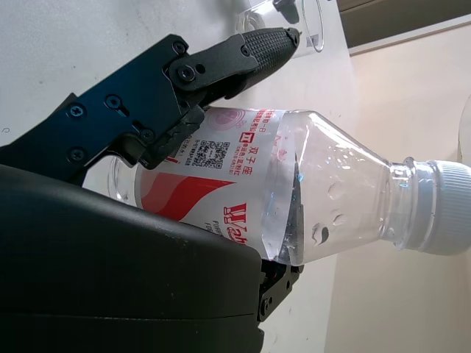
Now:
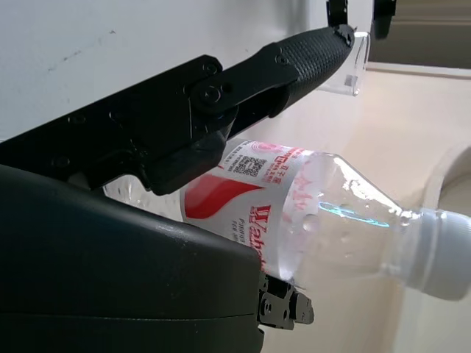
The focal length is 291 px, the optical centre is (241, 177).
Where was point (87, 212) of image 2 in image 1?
on the gripper
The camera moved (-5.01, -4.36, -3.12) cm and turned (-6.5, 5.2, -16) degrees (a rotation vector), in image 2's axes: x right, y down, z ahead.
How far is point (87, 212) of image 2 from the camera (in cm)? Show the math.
Same point in image 1: it moves with the camera, so can't triangulate
Depth by eye: about 5.3 cm
